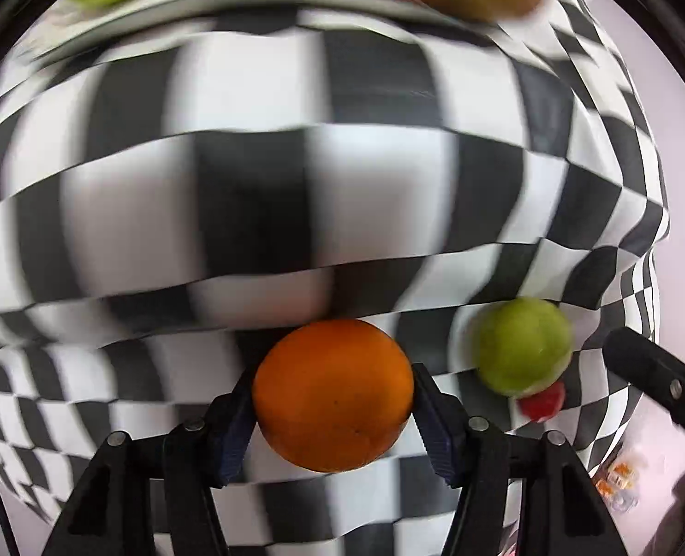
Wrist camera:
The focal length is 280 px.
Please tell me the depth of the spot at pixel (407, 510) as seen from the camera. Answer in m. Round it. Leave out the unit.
0.11
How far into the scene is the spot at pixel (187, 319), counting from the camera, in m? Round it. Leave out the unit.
0.09
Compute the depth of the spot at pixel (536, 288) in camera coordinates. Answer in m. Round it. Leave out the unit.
0.11
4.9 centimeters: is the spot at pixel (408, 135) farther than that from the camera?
yep
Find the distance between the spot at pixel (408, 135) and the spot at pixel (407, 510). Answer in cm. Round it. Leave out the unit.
17
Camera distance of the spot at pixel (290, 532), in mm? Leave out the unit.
96
